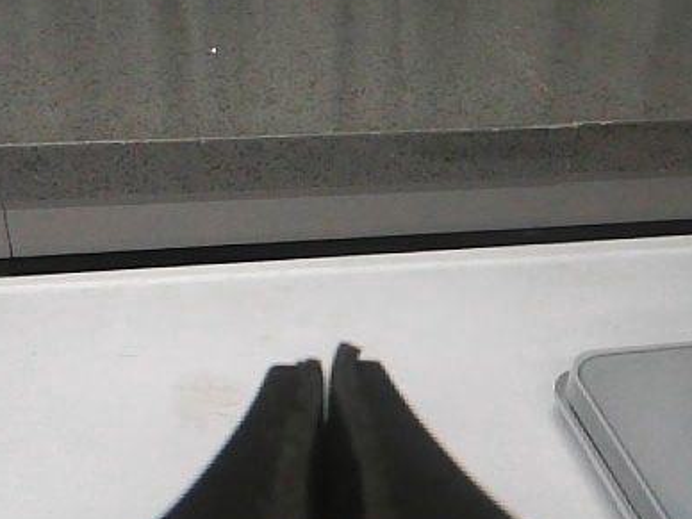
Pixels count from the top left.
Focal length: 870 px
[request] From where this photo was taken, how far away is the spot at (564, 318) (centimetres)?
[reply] 56 cm.
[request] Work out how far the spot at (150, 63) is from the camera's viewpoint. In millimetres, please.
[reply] 641 mm.
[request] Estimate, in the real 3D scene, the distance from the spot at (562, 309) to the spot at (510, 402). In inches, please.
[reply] 4 in.
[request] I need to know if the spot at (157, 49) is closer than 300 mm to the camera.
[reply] No.
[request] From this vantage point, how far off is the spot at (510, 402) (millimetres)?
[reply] 497 mm.
